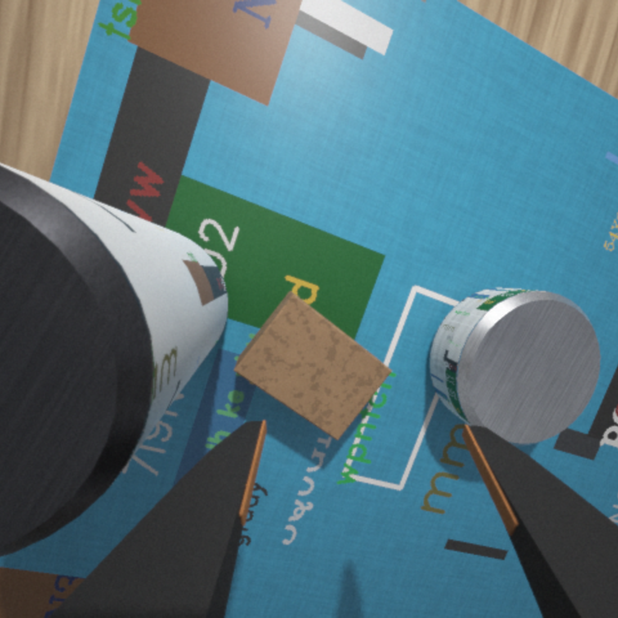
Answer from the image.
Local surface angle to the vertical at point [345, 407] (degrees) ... 90
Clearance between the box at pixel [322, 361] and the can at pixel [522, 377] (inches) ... 1.3
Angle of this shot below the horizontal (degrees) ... 79
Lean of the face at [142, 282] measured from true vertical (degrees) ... 0
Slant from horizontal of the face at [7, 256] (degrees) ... 0
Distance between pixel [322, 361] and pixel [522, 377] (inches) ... 4.1
